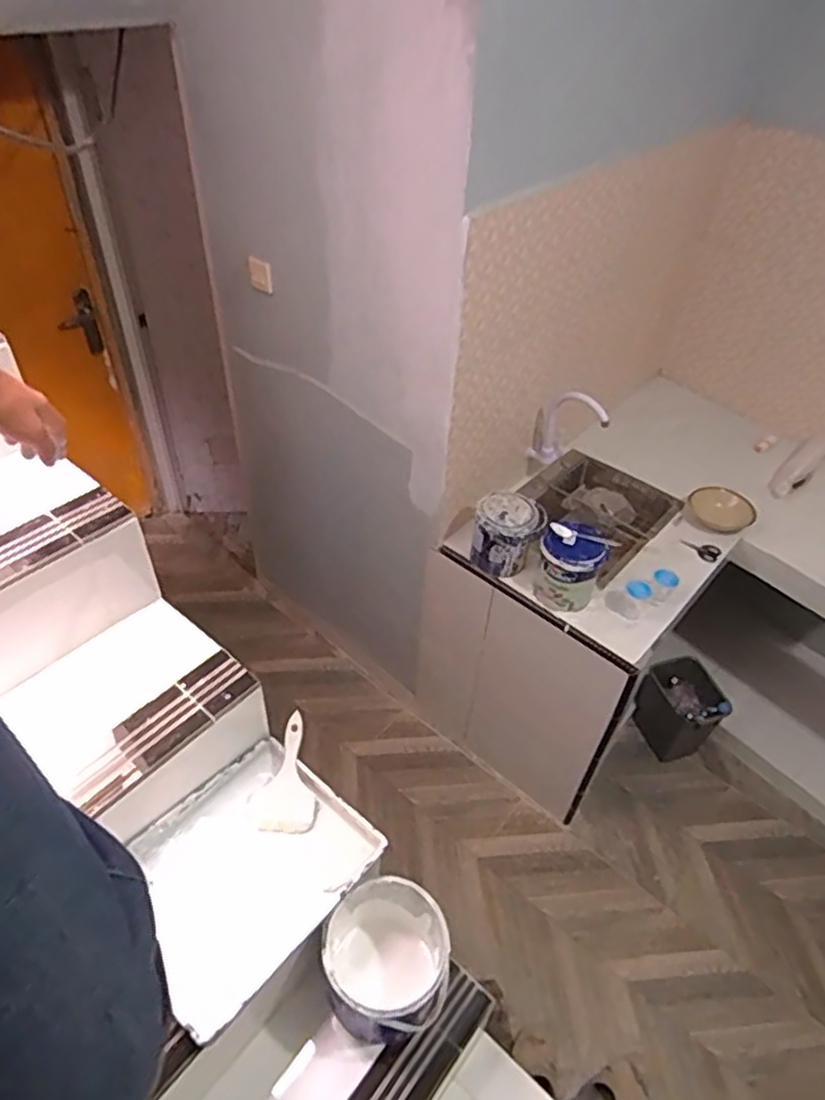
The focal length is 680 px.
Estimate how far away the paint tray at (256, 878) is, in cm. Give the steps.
Edge pixels: (359, 814), (175, 1017)
Real span ~ 40.5 cm
Apparent span = sqrt((359 - 175)**2 + (1017 - 814)**2) = 274 px
Distance = focal length * real span / apparent span = 680 * 40.5 / 274 = 100.5 cm
